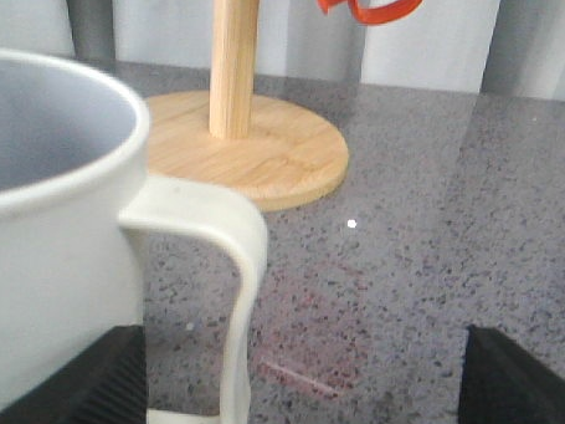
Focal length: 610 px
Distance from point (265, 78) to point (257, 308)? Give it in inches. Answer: 10.5 in
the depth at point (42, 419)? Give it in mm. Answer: 85 mm
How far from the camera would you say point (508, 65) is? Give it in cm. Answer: 48.0 cm
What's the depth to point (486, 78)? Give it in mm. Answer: 485 mm
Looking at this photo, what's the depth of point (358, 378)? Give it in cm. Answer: 20.1 cm
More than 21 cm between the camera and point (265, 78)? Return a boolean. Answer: true
